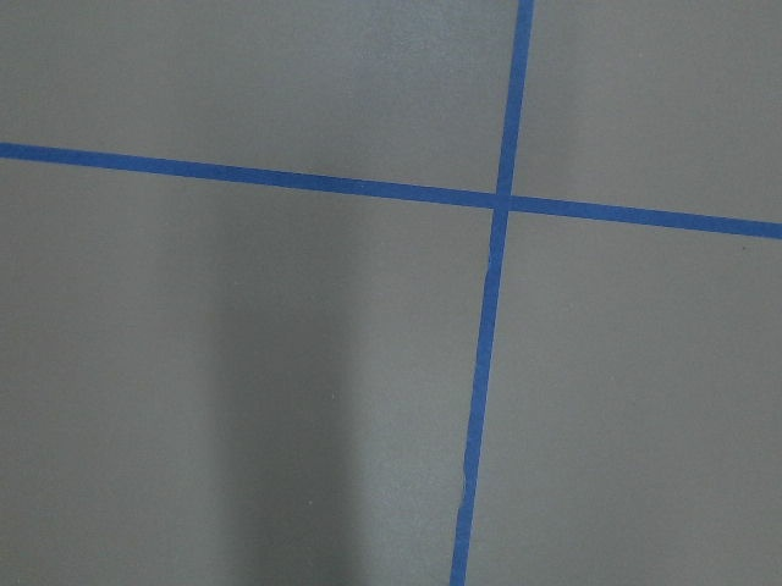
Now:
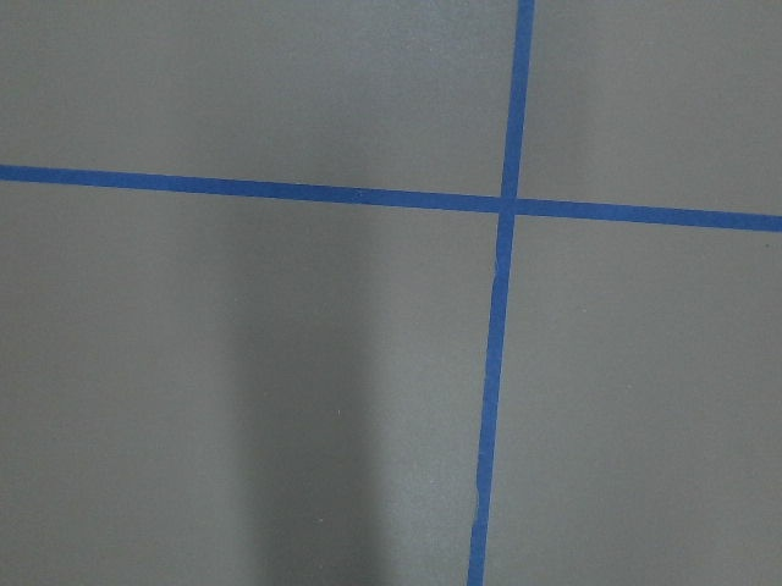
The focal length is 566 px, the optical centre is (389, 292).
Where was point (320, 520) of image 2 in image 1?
[310, 502]
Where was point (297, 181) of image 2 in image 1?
[300, 171]
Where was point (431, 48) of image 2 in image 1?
[434, 48]
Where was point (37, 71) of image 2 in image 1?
[48, 54]
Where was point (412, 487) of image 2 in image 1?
[401, 472]
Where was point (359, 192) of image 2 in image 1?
[360, 183]
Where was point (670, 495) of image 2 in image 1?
[647, 484]
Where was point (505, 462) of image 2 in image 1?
[491, 449]
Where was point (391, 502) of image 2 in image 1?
[380, 486]
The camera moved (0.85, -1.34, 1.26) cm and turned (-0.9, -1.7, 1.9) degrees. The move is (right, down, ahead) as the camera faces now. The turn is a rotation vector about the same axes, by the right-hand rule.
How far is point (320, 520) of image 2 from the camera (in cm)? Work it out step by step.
Match in image 1: (310, 502)
Lens distortion: small
Corrected for the turn = (310, 502) rotated by (0.9, 1.7, -1.9) degrees = (334, 493)
Shift in y = 493 - 520 = -27 px
Pixels from centre = 493 - 292 = 201 px
Depth = (focal length * move down - pixels from centre * move ahead) / shift = (566 * (-1.34) - 201 * 1.26) / (-27) = (-758.44 - 253.26) / (-27) = -1011.7 / (-27) = 37.5 cm
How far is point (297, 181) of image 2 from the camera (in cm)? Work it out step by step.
Match in image 1: (300, 171)
Lens distortion: small
Corrected for the turn = (300, 171) rotated by (0.9, 1.7, -1.9) degrees = (313, 165)
Shift in x = 313 - 297 = 16 px
Pixels from centre = 313 - 389 = -76 px
Depth = (focal length * move right - pixels from centre * move ahead) / shift = (566 * 0.85 - (-76) * 1.26) / 16 = (481.1 - (-95.76)) / 16 = 576.86 / 16 = 36.1 cm
